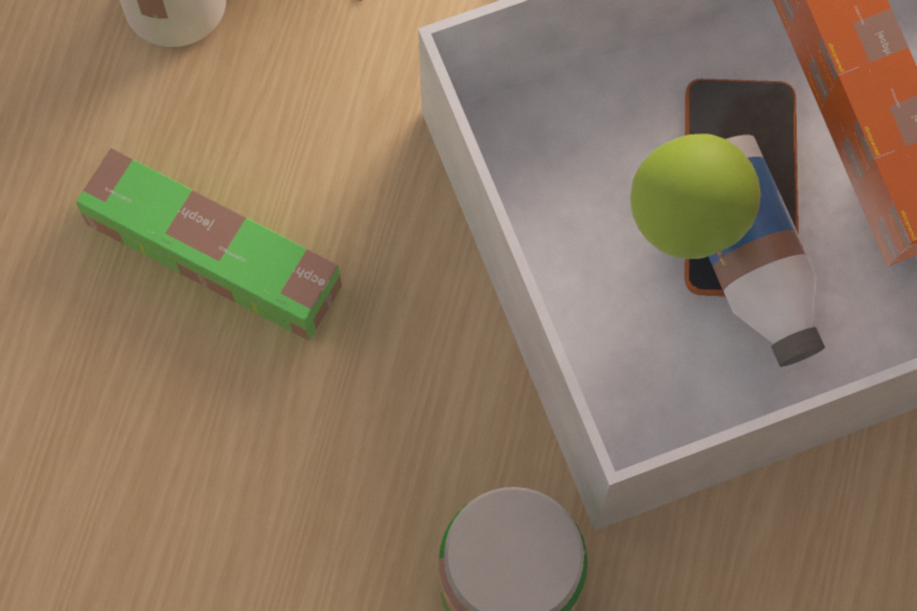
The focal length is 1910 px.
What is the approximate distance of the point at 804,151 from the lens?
1.244 meters

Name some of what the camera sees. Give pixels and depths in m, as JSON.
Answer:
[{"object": "box", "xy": [210, 243], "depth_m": 1.182}]

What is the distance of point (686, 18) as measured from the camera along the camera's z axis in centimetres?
126.1

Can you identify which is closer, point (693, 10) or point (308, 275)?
point (308, 275)

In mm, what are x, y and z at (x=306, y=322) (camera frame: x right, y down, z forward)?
(-94, 10, 1171)

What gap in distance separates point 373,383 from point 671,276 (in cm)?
20.1

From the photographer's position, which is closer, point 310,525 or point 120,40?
point 310,525

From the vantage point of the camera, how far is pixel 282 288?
1.173 m

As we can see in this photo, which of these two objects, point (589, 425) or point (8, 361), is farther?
point (8, 361)

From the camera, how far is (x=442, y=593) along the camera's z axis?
43.47 inches

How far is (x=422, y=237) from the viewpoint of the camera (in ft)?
4.027

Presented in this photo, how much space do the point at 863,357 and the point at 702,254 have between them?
148 mm

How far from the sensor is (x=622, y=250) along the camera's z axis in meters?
1.221

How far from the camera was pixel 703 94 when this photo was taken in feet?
4.094

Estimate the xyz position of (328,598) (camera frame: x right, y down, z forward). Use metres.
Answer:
(-0.079, 0.177, 1.152)

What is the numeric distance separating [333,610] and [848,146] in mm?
414

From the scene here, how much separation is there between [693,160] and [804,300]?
12.3 centimetres

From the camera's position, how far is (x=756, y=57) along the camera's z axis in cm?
126.5
